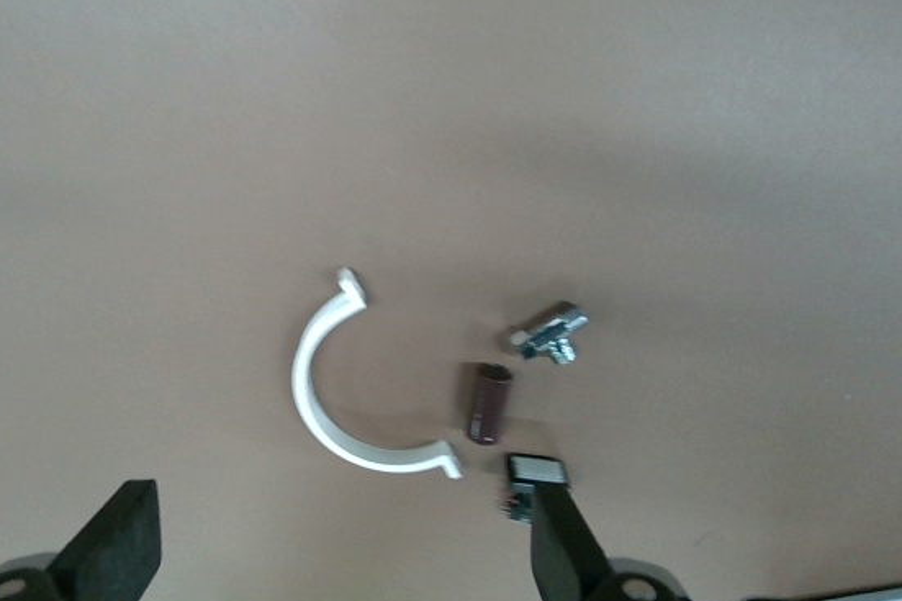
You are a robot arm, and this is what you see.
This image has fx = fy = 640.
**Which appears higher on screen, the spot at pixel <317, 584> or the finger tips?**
The finger tips.

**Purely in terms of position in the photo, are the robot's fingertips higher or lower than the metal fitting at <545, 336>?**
Lower.

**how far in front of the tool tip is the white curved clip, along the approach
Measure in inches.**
Roughly 13.0in.

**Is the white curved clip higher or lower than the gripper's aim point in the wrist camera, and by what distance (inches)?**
Up: 0.6in.

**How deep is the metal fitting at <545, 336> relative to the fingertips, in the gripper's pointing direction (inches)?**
Roughly 13.0in.

